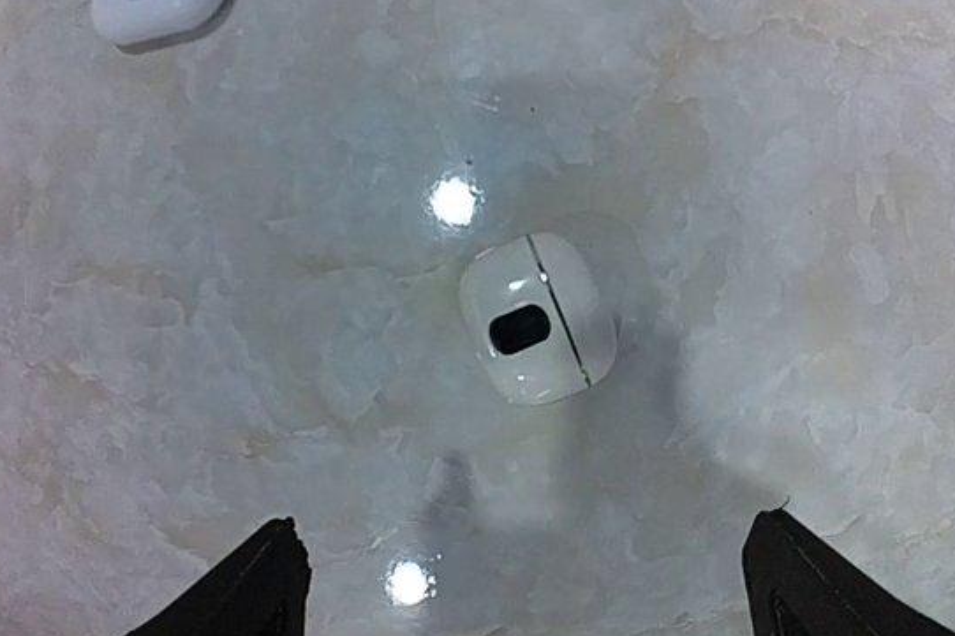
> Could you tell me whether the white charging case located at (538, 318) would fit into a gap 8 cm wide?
yes
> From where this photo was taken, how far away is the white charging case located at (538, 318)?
Somewhere near 18.4 cm.
